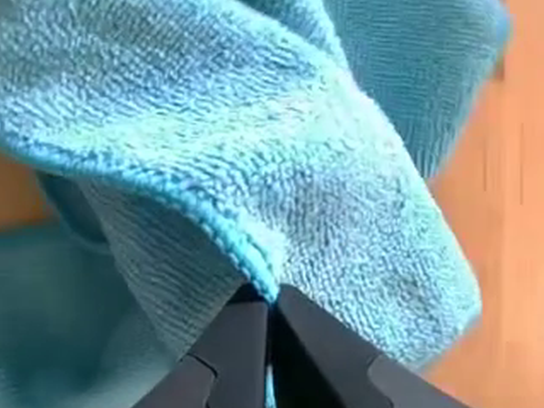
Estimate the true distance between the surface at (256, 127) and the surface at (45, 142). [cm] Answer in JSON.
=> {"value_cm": 4.7}
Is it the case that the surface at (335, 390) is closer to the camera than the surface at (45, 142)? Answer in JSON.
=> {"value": true}
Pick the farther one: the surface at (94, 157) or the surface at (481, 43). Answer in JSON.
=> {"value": "surface at (481, 43)"}
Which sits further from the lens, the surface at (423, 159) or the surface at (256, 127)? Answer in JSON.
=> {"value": "surface at (423, 159)"}
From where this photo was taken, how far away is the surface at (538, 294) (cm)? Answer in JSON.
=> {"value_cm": 19.9}
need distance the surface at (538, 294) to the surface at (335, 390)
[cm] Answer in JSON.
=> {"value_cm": 15.5}
